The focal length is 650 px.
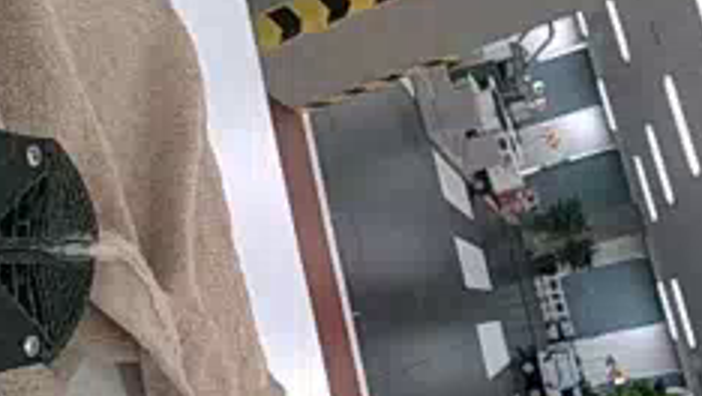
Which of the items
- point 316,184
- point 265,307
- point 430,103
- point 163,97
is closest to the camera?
point 163,97

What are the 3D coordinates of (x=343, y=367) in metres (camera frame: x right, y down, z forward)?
(-0.037, 0.774, 2.926)

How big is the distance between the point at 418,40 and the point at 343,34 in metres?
0.361

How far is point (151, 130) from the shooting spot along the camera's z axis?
0.391 meters

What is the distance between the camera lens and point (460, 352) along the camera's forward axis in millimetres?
5459

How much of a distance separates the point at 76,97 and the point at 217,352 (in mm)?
166

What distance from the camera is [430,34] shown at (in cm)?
266.5

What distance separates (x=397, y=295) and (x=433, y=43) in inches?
74.31

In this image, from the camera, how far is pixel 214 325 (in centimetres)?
38.8

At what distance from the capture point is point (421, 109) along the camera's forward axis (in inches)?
271.42

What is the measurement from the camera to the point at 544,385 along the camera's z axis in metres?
8.835

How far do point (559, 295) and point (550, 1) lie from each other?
1180.8 centimetres

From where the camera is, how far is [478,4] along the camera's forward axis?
252.5 centimetres

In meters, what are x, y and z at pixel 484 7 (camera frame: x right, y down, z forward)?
(0.501, -0.718, 2.554)

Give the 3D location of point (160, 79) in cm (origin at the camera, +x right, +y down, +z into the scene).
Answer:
(-11.9, -7.4, 40.6)

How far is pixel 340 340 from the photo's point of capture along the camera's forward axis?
2995 mm

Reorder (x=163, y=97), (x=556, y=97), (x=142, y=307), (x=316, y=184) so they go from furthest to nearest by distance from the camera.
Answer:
(x=556, y=97)
(x=316, y=184)
(x=163, y=97)
(x=142, y=307)

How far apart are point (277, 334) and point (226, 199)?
4.32 inches

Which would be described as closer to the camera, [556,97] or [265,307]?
[265,307]

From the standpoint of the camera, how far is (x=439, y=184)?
6797 millimetres

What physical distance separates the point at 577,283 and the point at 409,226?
31.328 ft

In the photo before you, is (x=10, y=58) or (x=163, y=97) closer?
(x=10, y=58)
